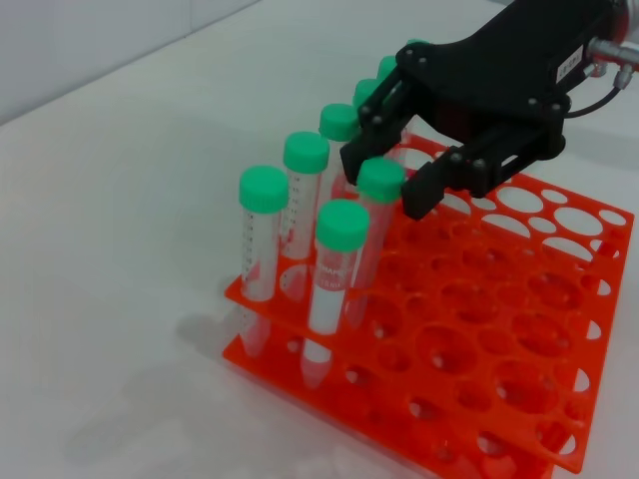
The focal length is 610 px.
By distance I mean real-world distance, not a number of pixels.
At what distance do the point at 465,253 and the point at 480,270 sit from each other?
0.56 inches

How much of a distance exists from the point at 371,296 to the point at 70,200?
0.21m

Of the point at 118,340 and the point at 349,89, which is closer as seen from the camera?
the point at 118,340

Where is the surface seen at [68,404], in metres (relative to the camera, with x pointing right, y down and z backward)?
(-0.113, 0.075, -0.283)

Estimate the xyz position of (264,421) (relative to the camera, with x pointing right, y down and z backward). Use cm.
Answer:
(-2.3, 8.6, -29.1)

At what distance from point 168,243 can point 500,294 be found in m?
0.20

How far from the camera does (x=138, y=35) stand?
21.33 inches

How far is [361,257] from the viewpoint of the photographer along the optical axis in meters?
0.28

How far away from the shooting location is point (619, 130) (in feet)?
1.87

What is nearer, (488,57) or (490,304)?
(488,57)

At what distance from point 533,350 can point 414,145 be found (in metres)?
0.18

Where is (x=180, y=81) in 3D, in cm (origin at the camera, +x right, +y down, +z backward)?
(-11.5, -14.0, -53.2)

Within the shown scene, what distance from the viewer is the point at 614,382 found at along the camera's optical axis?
1.110 ft

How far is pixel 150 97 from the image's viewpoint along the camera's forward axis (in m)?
0.50

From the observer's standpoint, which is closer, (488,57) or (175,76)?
(488,57)

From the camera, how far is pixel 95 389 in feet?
0.95

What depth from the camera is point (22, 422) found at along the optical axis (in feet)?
0.90

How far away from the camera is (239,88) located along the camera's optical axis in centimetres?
53.7

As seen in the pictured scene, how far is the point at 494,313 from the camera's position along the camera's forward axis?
30.3 cm

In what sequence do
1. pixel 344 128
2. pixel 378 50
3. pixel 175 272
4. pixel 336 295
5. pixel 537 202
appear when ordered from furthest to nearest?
pixel 378 50, pixel 537 202, pixel 175 272, pixel 344 128, pixel 336 295

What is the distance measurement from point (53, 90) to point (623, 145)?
485 millimetres

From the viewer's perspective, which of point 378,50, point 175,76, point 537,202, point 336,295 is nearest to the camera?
point 336,295

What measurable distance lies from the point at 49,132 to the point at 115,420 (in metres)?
0.25
